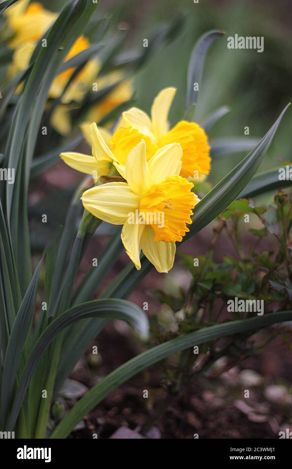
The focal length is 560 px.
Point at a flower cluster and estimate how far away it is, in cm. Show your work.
Position in the image: (145, 178)
Endpoints: (139, 267), (158, 94)
Span in the image = √((158 - 139)² + (267 - 94)²) = 174 px
True span ≈ 12.6 cm
Depth = focal length · true span / span in the image = 560 · 12.6 / 174 = 40.6 cm
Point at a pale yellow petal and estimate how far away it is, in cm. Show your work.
Position in the image: (111, 202)
Endpoints: (82, 199), (138, 204)
Span in the image = √((138 - 82)² + (204 - 199)²) = 56 px
True span ≈ 4.0 cm
Depth = focal length · true span / span in the image = 560 · 4.0 / 56 = 40.0 cm
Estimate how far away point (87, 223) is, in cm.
41.3
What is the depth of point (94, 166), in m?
0.438
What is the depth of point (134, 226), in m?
0.401
